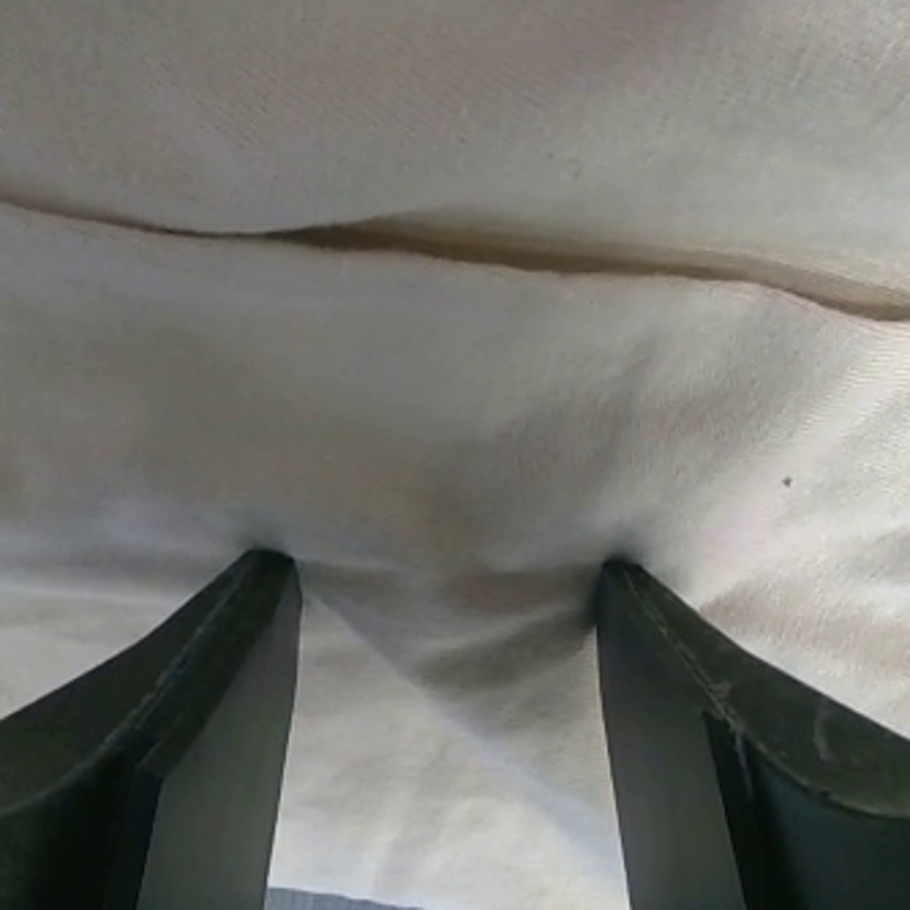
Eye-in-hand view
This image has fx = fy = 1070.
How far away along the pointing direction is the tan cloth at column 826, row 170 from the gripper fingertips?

0.7 cm along the approach axis.

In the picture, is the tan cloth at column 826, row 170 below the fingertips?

No.

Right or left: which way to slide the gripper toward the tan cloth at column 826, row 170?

I'm going with right.

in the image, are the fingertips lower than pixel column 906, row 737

No.

